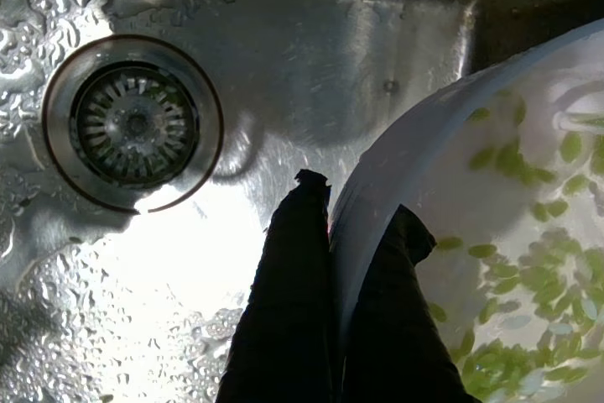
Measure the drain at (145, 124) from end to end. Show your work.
Physical span: about 12.0 cm
Edge pixels: (44, 124), (221, 124)
Span in the image = 221 - 44 = 177 px
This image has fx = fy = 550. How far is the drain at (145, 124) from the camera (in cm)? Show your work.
Distance = focal length * physical span / span in the image = 550 * 12.0 / 177 = 37.3 cm
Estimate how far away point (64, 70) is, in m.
0.356
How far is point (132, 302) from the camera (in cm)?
40.8
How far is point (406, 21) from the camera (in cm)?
40.4
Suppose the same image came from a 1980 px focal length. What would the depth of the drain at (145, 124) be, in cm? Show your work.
Distance = focal length * physical span / span in the image = 1980 * 12.0 / 177 = 134.2 cm
